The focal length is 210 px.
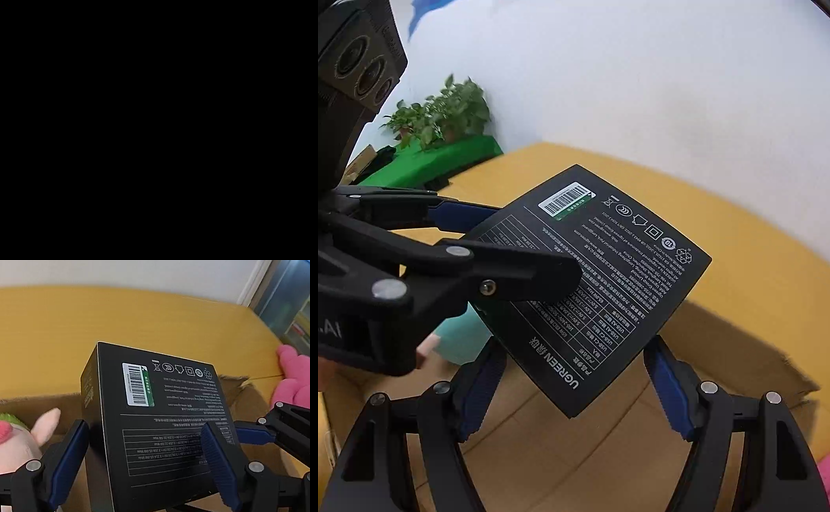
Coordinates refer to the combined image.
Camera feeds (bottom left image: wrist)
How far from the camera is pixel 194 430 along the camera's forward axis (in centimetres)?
12.6

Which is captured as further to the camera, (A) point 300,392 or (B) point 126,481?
(A) point 300,392

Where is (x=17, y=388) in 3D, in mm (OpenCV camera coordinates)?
(-223, 10, 292)

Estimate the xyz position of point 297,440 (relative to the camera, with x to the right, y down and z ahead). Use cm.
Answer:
(9.9, 4.1, 12.0)

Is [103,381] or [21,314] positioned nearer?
[103,381]

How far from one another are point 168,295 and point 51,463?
0.670m

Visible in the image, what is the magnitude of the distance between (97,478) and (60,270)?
60.9cm

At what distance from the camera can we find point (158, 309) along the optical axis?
574 millimetres

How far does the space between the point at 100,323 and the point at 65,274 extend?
23.8cm

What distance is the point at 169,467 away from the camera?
108 millimetres

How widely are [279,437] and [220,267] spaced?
28.94 inches

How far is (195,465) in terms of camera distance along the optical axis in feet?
0.380

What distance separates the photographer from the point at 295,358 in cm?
47.6

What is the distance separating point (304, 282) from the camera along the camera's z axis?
610 millimetres

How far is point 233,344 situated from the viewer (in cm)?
57.6

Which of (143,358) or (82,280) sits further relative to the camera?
(82,280)

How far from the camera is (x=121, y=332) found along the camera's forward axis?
458mm

